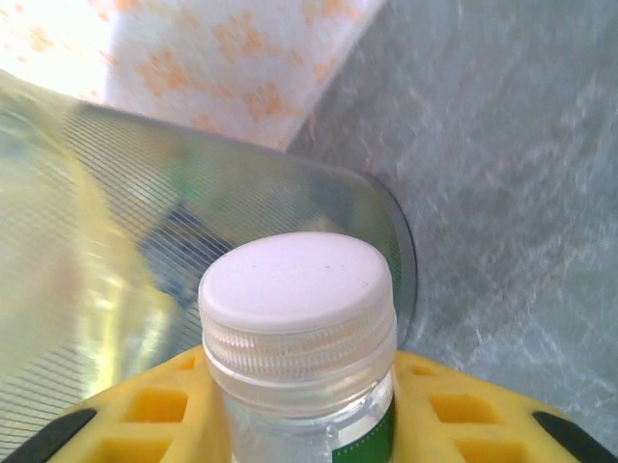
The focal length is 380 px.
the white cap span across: 3.7 cm
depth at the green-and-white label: 7.2 cm
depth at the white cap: 6.5 cm
